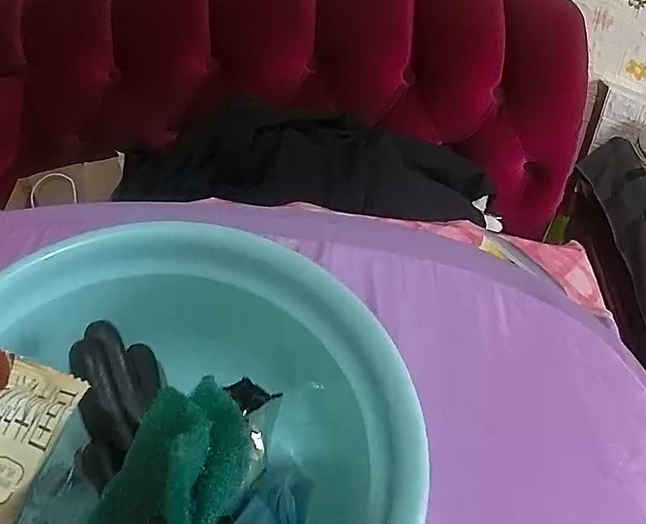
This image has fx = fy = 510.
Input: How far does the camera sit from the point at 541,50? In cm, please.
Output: Approximately 84.1 centimeters
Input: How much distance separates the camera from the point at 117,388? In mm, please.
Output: Approximately 232 millimeters
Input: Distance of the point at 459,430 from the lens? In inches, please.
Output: Approximately 11.9 inches
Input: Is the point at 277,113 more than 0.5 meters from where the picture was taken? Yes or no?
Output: Yes
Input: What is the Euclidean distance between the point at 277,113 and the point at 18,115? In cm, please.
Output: Approximately 54.6 centimeters
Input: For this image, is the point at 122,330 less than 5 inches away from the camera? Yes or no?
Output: No
